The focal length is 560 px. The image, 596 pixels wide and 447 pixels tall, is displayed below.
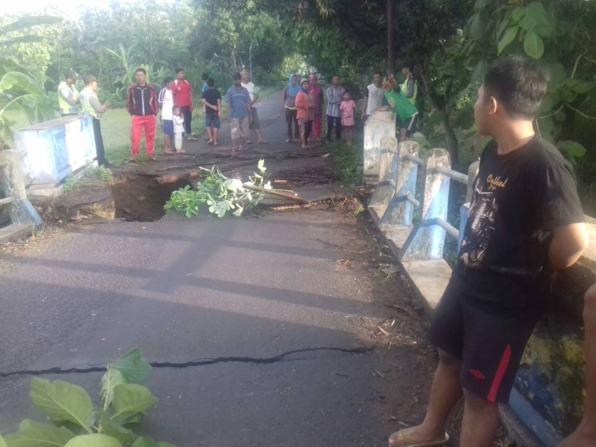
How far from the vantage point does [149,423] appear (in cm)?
320

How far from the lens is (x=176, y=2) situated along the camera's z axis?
146 ft

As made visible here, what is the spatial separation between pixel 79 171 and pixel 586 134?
804 cm

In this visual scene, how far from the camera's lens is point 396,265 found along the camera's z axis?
5.64m

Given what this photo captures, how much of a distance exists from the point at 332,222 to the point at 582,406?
5187 mm

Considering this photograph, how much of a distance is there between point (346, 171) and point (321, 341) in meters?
5.94

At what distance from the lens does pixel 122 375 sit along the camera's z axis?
10.9ft

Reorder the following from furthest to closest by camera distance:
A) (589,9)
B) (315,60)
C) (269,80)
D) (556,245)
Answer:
1. (269,80)
2. (315,60)
3. (589,9)
4. (556,245)

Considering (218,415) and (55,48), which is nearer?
(218,415)

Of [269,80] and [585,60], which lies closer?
[585,60]

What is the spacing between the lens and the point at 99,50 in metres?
32.9

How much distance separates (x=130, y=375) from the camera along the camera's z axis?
3322mm

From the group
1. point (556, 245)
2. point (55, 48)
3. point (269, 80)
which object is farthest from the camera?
point (269, 80)

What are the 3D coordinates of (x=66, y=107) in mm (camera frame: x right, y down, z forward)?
(-4542, -2274, 10922)

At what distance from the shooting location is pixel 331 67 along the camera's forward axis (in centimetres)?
2036

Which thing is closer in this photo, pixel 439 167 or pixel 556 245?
pixel 556 245

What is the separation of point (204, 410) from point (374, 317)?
1.73 metres

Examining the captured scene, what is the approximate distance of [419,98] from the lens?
11617 millimetres

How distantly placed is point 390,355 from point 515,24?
8.31 feet

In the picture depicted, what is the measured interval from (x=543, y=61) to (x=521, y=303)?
8.84 ft

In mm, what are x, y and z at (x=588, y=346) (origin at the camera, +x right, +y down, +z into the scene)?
(963, 408, 1848)

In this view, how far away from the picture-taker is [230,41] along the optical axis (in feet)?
112

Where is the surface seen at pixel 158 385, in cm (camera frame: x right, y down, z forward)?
(-90, 104, 357)
